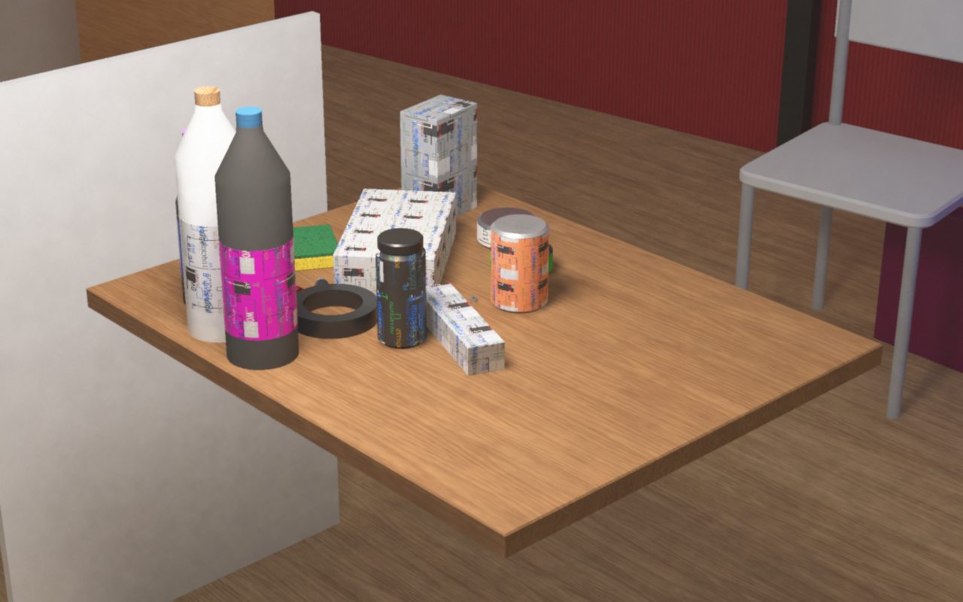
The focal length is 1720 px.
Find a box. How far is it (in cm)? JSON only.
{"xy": [441, 149], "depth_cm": 241.7}
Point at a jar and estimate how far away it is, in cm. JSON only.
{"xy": [401, 288], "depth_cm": 206.6}
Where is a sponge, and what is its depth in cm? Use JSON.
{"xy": [314, 247], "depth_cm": 233.2}
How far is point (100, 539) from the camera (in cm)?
284.5
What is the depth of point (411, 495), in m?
1.84
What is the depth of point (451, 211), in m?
2.37
